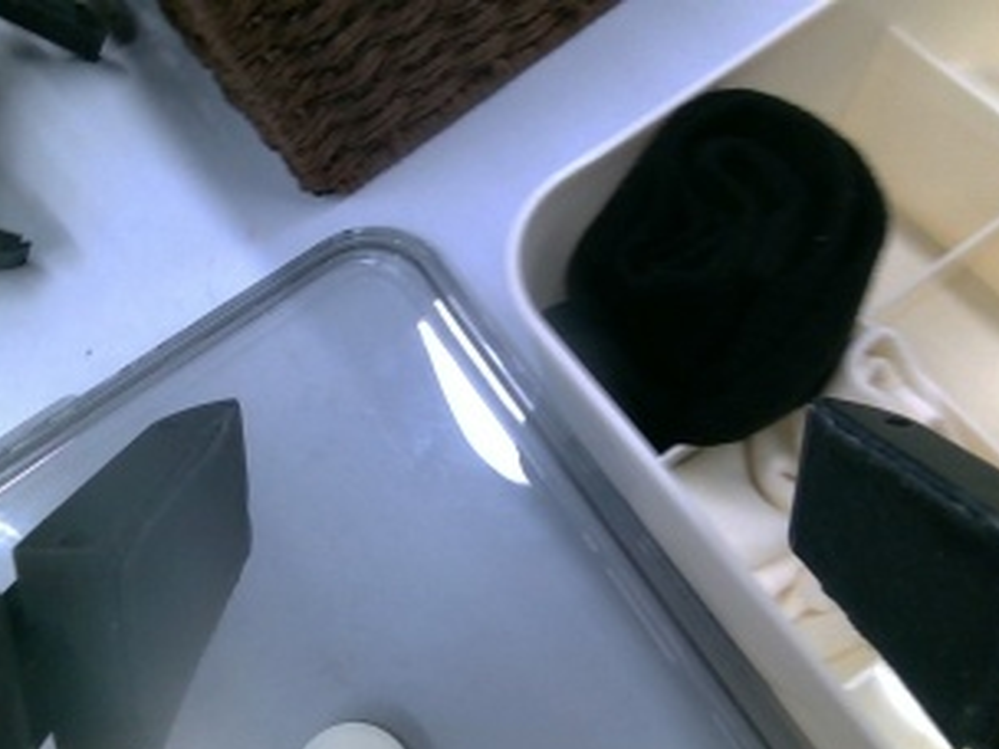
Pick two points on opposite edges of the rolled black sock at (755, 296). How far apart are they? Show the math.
True span ≈ 5.8 cm
Edge pixels: (615, 195), (839, 357)
Span in pixels = sqrt((839 - 615)^2 + (357 - 195)^2) = 276 px
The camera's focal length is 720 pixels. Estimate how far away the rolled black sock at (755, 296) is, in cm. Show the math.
Depth = focal length * true span / span in pixels = 720 * 5.8 / 276 = 15.1 cm
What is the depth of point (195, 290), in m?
0.250
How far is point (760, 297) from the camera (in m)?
0.147
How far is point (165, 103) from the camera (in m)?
0.278
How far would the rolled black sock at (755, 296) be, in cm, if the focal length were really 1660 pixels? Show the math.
Depth = focal length * true span / span in pixels = 1660 * 5.8 / 276 = 34.9 cm
